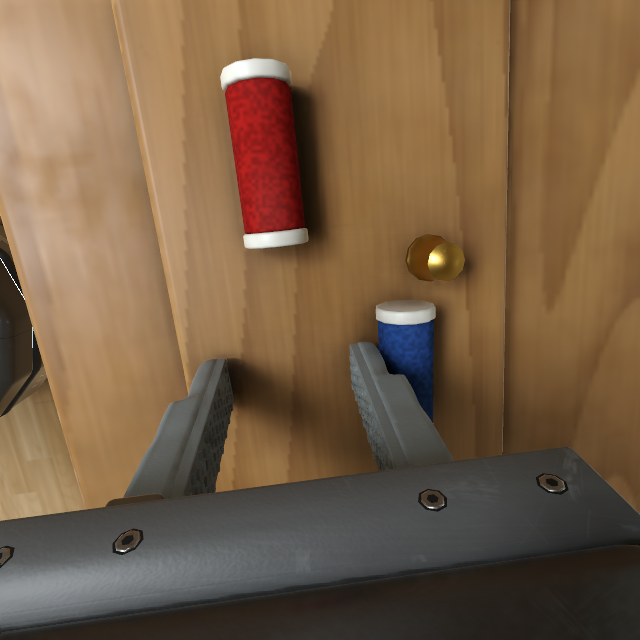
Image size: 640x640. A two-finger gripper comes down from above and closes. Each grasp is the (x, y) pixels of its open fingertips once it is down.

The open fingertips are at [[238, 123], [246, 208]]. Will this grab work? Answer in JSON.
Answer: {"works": false, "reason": "too_narrow"}

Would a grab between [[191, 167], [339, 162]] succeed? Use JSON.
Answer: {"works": true}

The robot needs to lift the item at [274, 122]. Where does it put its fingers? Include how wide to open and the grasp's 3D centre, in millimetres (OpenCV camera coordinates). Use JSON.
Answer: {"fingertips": [[204, 171], [328, 158]], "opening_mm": 44, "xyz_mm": [-19, -55, 142]}

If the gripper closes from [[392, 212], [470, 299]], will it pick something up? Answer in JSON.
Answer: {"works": true}

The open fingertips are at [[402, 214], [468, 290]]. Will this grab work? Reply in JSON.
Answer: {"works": true}

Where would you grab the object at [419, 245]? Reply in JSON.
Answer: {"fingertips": [[387, 245], [474, 266]]}

